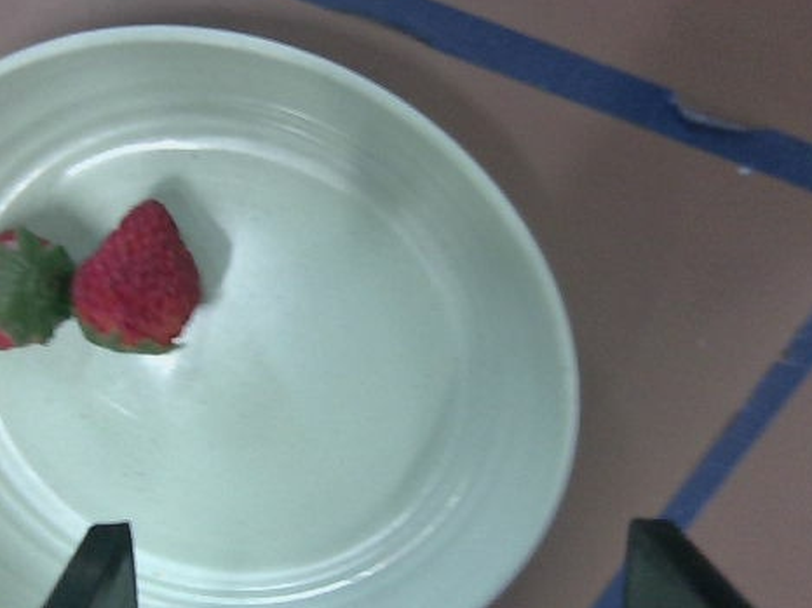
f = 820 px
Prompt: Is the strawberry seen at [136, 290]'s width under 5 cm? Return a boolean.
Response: True

